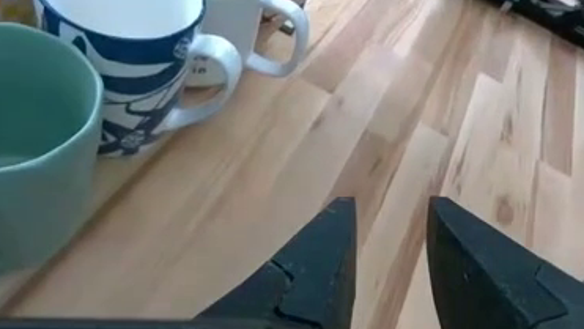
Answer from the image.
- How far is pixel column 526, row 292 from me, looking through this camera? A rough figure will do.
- It's 6cm away.
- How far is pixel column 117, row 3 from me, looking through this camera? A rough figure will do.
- It's 27cm away.
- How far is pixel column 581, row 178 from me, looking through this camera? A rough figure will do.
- It's 52cm away.
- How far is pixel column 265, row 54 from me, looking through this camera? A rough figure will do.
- It's 51cm away.
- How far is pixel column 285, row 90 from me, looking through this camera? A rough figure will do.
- It's 48cm away.
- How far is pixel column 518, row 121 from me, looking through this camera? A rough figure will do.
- It's 56cm away.
